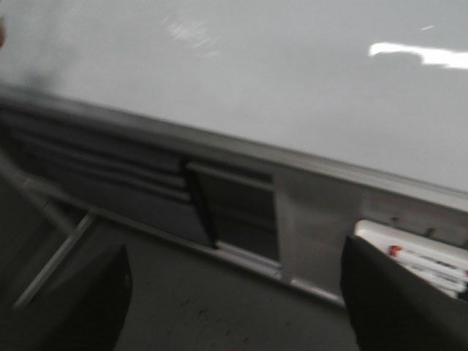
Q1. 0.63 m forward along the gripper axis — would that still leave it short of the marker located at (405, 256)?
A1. Nope

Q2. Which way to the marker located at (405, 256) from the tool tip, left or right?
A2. Right

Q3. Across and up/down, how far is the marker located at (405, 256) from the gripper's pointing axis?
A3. Right 0.204 m / down 0.178 m

